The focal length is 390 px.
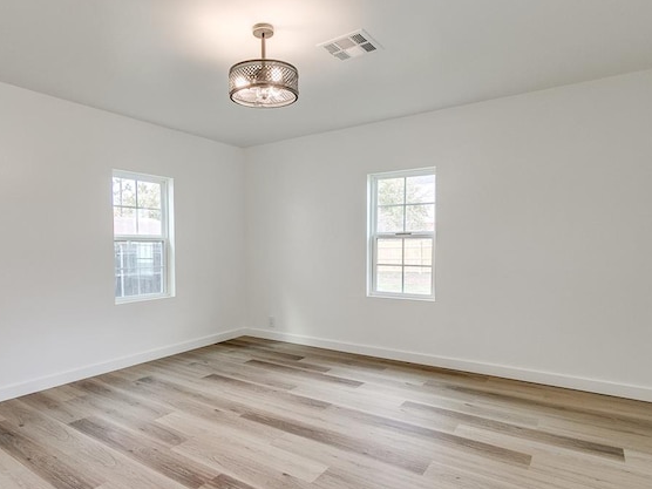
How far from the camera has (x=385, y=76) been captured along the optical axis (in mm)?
3159

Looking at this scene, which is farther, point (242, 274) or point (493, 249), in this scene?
point (242, 274)

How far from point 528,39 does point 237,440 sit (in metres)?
3.23

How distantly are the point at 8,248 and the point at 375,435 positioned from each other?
327 cm

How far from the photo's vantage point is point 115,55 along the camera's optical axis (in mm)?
2859

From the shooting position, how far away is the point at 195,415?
2.93 meters

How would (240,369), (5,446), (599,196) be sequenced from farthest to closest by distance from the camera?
(240,369) > (599,196) > (5,446)

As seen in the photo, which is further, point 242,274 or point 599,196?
point 242,274

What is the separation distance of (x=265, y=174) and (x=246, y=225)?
2.55ft

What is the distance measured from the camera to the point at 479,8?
7.35 ft

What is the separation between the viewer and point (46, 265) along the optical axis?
3549 millimetres

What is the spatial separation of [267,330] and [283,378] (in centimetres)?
163

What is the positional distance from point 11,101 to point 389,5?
317 cm

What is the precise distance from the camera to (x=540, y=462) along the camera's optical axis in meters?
2.21

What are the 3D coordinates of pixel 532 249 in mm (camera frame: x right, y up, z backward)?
(1867, -43, -3486)

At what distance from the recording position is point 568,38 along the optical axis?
2535 millimetres

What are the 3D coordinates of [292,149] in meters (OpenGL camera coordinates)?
(-0.42, 1.21, -5.06)

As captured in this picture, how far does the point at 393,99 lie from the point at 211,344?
143 inches

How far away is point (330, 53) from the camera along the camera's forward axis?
9.12ft

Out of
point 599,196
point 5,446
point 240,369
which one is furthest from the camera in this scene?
point 240,369

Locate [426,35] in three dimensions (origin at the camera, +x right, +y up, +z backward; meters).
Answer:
(0.65, 1.35, -2.54)

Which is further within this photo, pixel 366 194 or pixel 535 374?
pixel 366 194

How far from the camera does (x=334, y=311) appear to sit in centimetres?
471
